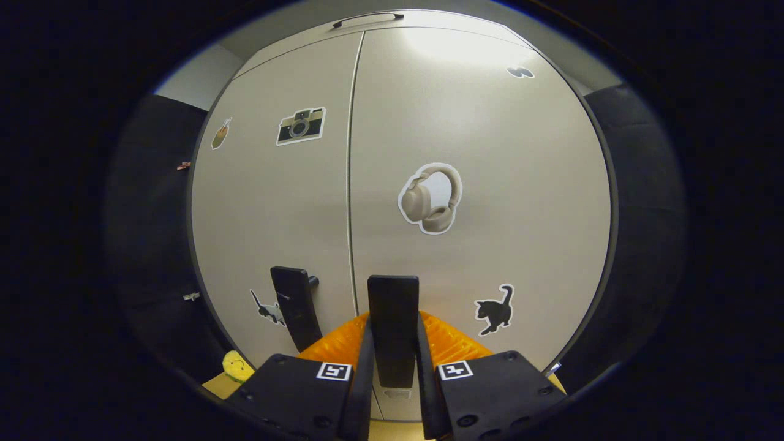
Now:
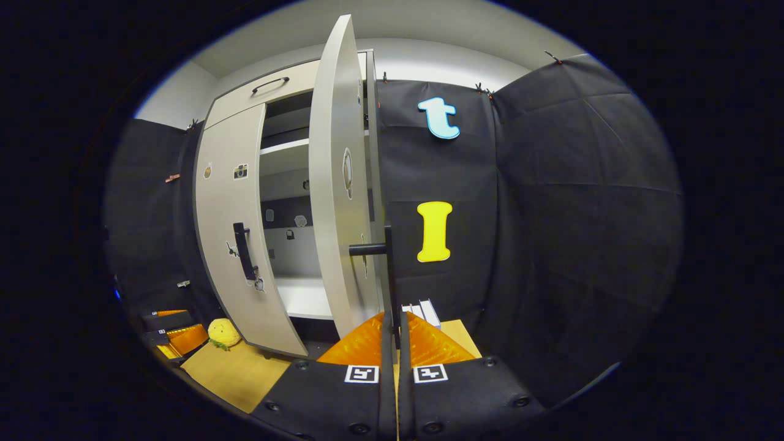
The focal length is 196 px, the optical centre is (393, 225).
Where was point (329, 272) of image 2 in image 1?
moved
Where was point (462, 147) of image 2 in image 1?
hidden
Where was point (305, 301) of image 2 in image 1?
hidden
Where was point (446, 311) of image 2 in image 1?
hidden
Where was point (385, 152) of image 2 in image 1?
hidden
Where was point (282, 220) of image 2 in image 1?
hidden
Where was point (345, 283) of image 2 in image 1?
moved
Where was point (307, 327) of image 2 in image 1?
hidden
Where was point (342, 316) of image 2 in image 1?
moved
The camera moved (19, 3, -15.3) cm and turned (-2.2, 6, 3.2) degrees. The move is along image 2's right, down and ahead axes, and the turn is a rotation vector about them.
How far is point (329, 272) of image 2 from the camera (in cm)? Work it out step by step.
In image 1: it moved, so can't triangulate
Depth ≈ 11.2 cm
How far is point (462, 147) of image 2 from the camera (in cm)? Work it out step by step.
In image 1: hidden, so can't triangulate
Depth ≈ 66.4 cm
